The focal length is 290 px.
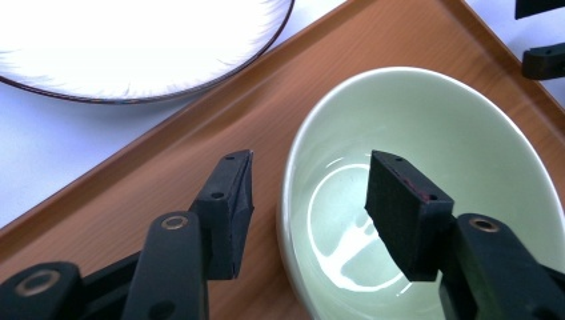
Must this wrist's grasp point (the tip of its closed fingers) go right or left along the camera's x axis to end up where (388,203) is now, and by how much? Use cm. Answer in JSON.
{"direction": "right", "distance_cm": 2.3}

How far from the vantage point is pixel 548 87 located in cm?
24.7

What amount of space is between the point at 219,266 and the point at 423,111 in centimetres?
11.6

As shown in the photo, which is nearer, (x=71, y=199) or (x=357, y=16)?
(x=71, y=199)

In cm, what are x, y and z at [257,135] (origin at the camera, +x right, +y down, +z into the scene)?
(-1.4, -1.4, 16.4)

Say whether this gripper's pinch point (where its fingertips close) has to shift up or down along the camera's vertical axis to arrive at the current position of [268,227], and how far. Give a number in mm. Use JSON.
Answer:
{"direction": "down", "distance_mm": 28}

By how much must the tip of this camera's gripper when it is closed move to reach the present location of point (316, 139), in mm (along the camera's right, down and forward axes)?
(5, -17, 16)

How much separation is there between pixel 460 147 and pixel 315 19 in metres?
0.126

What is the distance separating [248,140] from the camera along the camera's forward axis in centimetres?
16.2

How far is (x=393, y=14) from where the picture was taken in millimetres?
218

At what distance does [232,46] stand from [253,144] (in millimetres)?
58

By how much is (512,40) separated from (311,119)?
0.264 metres

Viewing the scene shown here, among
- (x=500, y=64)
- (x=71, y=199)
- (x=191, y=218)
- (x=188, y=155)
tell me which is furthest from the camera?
(x=500, y=64)

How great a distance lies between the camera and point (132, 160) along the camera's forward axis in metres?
0.138

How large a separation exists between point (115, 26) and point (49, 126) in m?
0.062

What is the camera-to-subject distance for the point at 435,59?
218 millimetres

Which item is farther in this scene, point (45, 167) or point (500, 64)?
point (500, 64)

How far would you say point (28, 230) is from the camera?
12.0 centimetres

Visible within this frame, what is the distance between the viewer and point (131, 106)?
0.152 meters

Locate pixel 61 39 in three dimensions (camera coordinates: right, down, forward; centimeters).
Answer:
(-11.1, -6.1, 14.4)

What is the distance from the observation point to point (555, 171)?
0.221 metres

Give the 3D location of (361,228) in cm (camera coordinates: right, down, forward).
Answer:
(4.5, 3.8, 16.3)

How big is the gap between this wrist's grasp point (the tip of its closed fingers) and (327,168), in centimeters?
5.0

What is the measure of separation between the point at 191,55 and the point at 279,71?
5.2 cm

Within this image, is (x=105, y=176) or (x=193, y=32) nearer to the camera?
(x=105, y=176)

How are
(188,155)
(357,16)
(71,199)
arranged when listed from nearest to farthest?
(71,199)
(188,155)
(357,16)

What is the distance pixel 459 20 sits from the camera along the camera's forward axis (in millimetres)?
231
